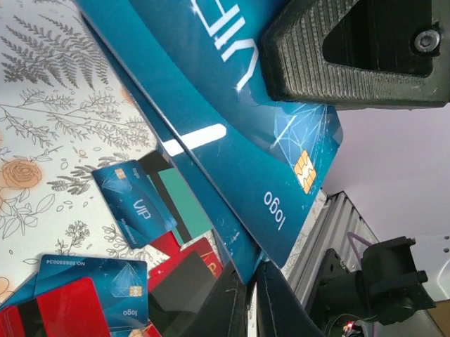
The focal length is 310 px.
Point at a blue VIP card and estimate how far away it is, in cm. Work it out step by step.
Pixel: (138, 208)
Edge pixels: (113, 165), (155, 239)
Apparent size = √((155 − 113)² + (239 − 165)²) = 85 px
Real size ≈ 8.7 cm
Depth = focal length × real size / apparent size = 310 × 8.7 / 85 = 31.7 cm
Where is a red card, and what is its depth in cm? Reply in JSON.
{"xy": [200, 246], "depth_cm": 34.2}
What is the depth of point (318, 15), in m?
0.071
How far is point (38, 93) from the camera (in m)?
0.290
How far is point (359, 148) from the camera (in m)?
0.661
